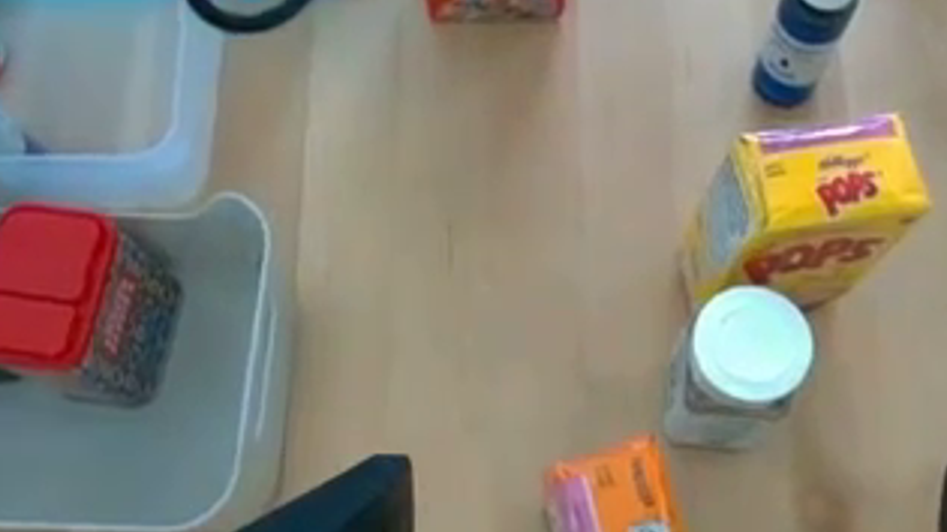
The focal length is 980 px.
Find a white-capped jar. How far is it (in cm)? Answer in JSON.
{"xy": [744, 353], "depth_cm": 36.0}
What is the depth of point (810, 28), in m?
0.447
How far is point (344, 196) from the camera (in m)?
0.487
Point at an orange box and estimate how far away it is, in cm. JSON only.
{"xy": [617, 530], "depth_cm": 32.1}
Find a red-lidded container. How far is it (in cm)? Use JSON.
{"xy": [76, 290], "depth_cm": 37.9}
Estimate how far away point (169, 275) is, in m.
0.453
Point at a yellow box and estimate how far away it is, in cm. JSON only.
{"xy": [819, 196], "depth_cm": 35.9}
